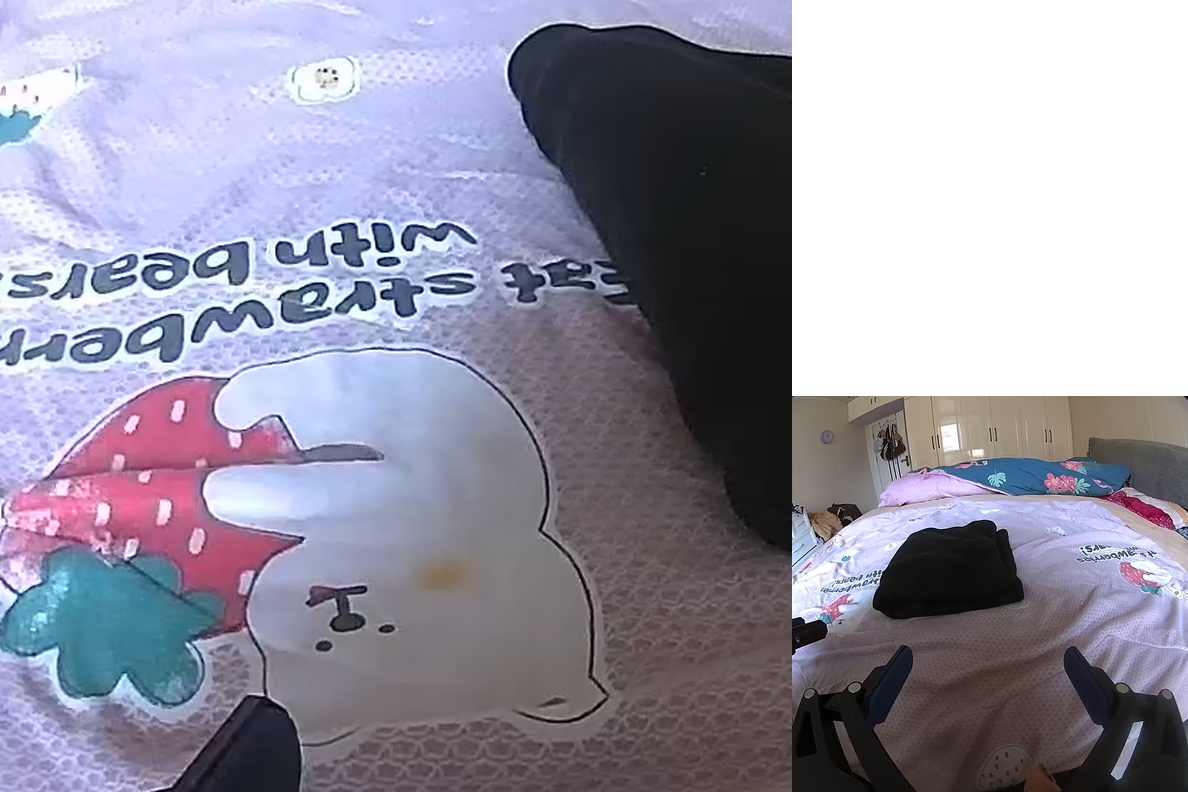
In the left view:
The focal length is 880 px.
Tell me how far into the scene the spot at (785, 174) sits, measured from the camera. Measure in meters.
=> 0.235 meters.
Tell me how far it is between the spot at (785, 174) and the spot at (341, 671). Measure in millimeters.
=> 184 millimeters.
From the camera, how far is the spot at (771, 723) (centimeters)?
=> 15.9 centimeters.
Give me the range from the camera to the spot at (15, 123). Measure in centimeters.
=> 37.7 centimeters.
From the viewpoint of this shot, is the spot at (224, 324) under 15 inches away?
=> Yes.
